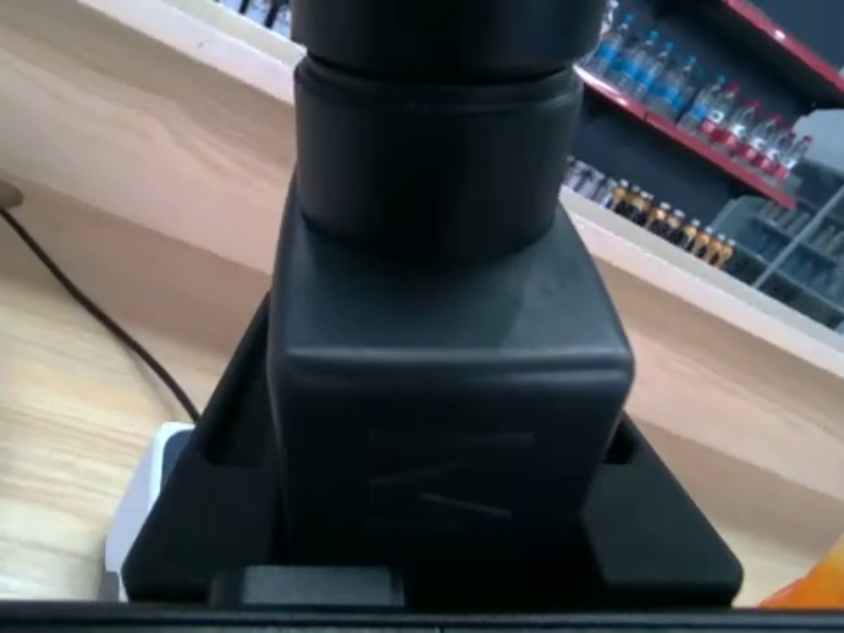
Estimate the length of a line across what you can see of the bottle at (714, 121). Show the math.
Actual size: about 18.6 cm
Edges: (707, 141), (728, 87)
Size in pixels = sqrt((728 - 707)^2 + (141 - 87)^2) = 58 px
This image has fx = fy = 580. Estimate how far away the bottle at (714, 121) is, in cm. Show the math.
Distance from the camera = focal length * actual size / size in pixels = 580 * 18.6 / 58 = 186.0 cm
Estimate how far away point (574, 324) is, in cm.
6.0
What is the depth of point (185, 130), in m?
0.433
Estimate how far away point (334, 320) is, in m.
0.060
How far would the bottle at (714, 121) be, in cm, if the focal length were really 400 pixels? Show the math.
Distance from the camera = focal length * actual size / size in pixels = 400 * 18.6 / 58 = 128.3 cm
